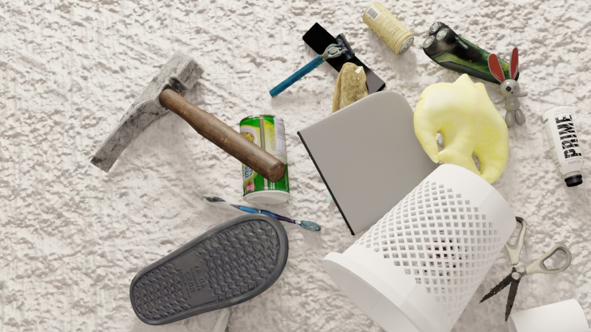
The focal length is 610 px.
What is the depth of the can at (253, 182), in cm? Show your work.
Opposite edges: (261, 115), (267, 204)
Actual span ≈ 13.1 cm
Apparent span = √((267 - 261)² + (204 - 115)²) = 89 px
Distance from the camera = focal length · actual span / apparent span = 610 · 13.1 / 89 = 89.8 cm
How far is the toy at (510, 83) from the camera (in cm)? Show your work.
Opposite edges: (495, 54), (509, 127)
Actual span ≈ 10.9 cm
Apparent span = √((509 - 495)² + (127 - 54)²) = 74 px
Distance from the camera = focal length · actual span / apparent span = 610 · 10.9 / 74 = 89.9 cm
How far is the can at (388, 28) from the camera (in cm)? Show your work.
Opposite edges: (367, 7), (408, 48)
Actual span ≈ 8.9 cm
Apparent span = √((408 - 367)² + (48 - 7)²) = 58 px
Distance from the camera = focal length · actual span / apparent span = 610 · 8.9 / 58 = 93.6 cm
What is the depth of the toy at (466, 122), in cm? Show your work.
Opposite edges: (465, 73), (465, 168)
Actual span ≈ 13.4 cm
Apparent span = 168 - 73 = 95 px
Distance from the camera = focal length · actual span / apparent span = 610 · 13.4 / 95 = 86.0 cm
